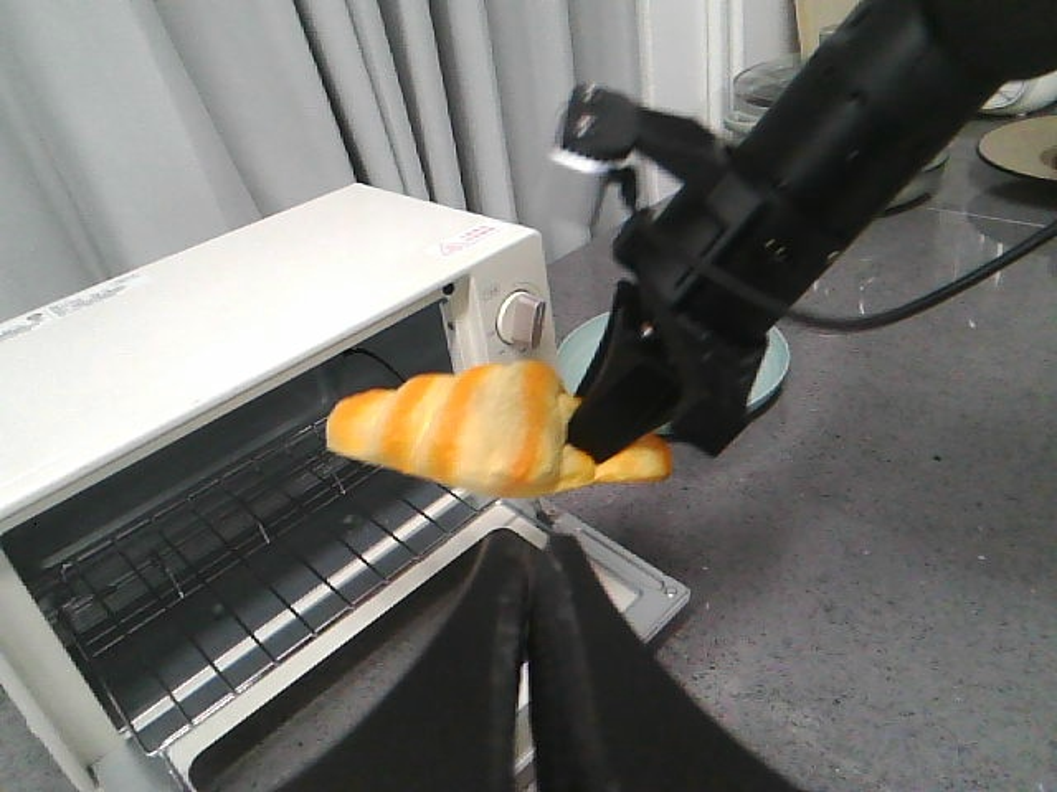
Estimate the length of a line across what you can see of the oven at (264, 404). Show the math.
Actual size ≈ 27.8 cm
Opposite edges: (208, 242), (348, 649)
Size in the image = √((348 - 208)² + (649 - 242)²) = 430 px
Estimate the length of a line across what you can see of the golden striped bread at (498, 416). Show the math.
Actual size ≈ 5.5 cm
Opposite edges: (498, 365), (498, 495)
Size in the image = 495 - 365 = 130 px
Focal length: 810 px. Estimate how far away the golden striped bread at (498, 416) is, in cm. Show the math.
Distance = focal length · actual size / size in the image = 810 · 5.5 / 130 = 34.3 cm
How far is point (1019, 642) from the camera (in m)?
0.45
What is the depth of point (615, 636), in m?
0.08
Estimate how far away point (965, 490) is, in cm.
54.9
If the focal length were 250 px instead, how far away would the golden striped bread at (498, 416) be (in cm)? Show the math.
Distance = focal length · actual size / size in the image = 250 · 5.5 / 130 = 10.6 cm
